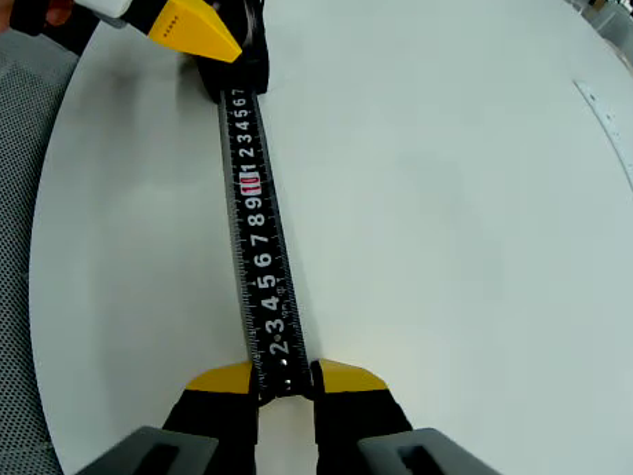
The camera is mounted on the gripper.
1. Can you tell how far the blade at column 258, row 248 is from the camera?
12.9 cm.
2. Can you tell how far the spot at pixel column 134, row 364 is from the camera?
12.2 cm.
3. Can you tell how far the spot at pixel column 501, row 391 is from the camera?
12.5 cm.
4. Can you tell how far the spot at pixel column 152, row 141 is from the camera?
16.2 cm.
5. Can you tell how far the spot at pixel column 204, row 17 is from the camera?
10.3 cm.
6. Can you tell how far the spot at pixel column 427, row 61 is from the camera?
19.4 cm.
